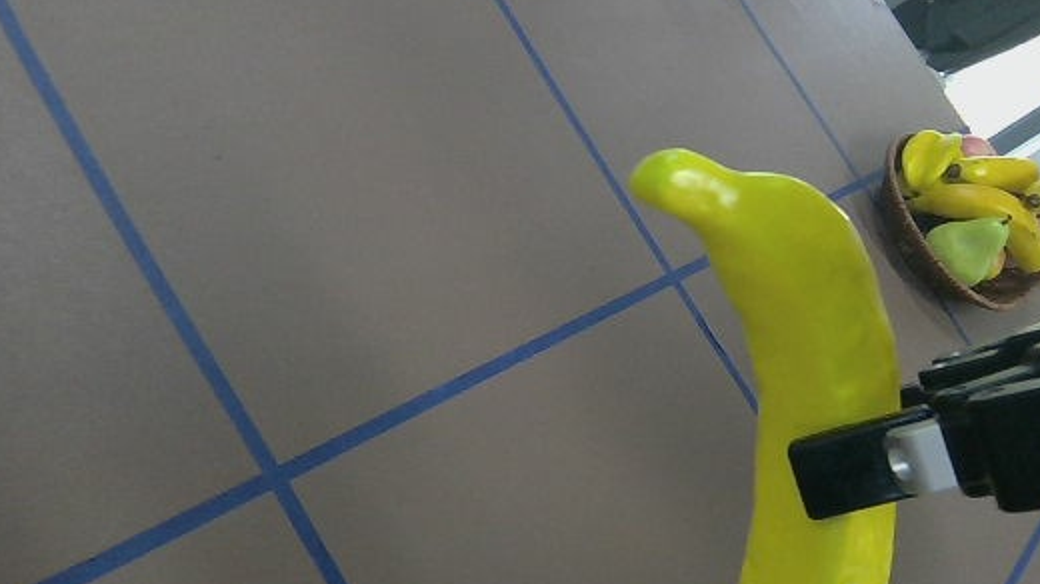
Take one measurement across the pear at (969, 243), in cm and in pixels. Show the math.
Actual size ≈ 6.6 cm
Edges: (966, 221), (975, 283)
Size in the image = sqrt((975 - 966)^2 + (283 - 221)^2) = 63 px
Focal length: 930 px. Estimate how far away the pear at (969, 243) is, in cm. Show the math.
Depth = focal length * actual size / size in the image = 930 * 6.6 / 63 = 97.4 cm
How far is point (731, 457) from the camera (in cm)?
70.2
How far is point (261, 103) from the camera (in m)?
0.584
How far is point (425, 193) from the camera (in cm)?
63.4
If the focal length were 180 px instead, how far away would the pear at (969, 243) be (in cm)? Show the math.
Depth = focal length * actual size / size in the image = 180 * 6.6 / 63 = 18.9 cm
